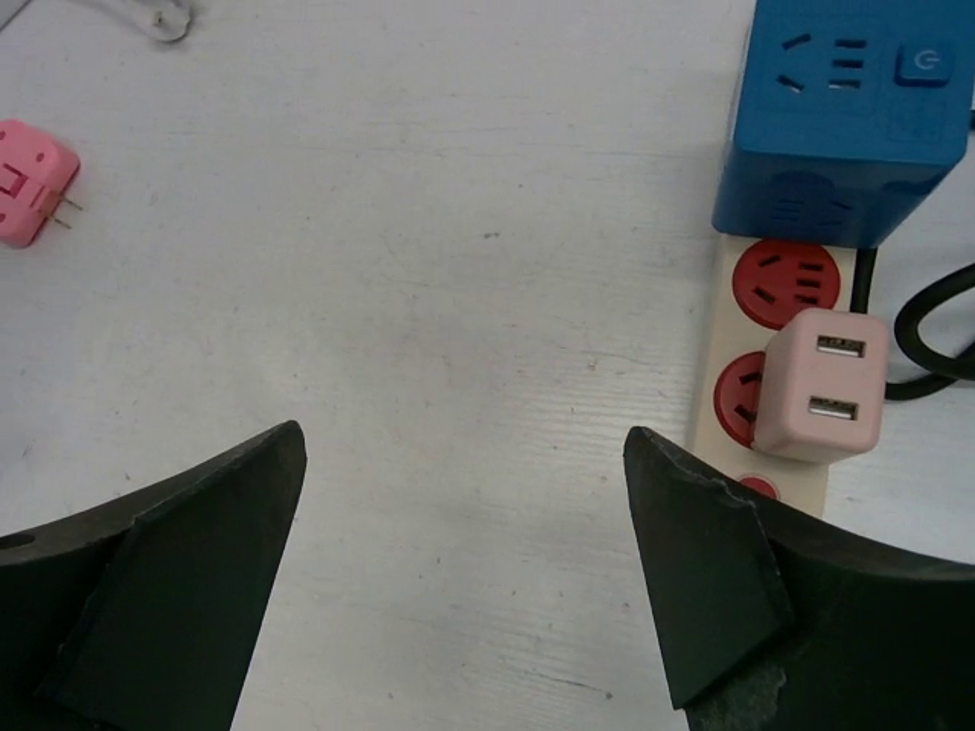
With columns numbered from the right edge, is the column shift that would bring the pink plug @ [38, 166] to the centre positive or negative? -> negative
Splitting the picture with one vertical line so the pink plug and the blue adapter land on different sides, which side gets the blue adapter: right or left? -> right
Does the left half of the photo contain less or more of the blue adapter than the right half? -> less
